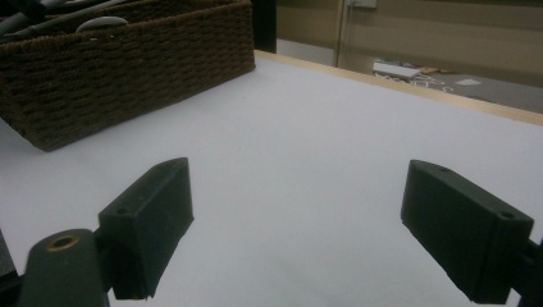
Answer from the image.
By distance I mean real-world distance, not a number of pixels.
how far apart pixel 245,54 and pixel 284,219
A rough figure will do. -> about 38 centimetres
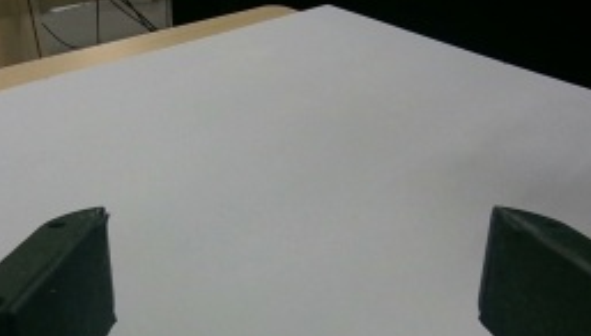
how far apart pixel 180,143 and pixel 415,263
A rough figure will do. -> about 19 centimetres
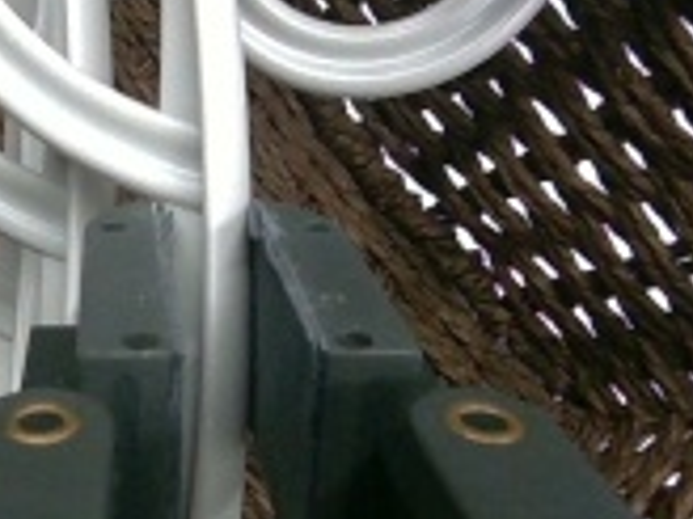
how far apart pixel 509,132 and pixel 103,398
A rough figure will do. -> about 13 centimetres
